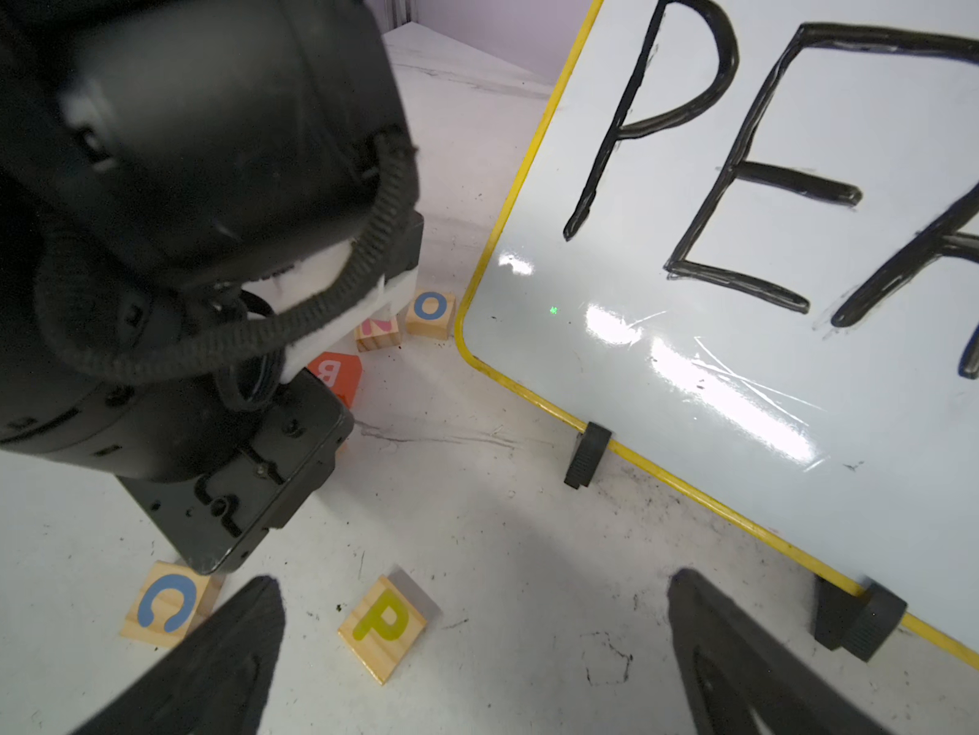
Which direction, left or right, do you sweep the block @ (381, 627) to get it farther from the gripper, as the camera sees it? Left
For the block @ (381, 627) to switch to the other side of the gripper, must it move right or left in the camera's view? Right
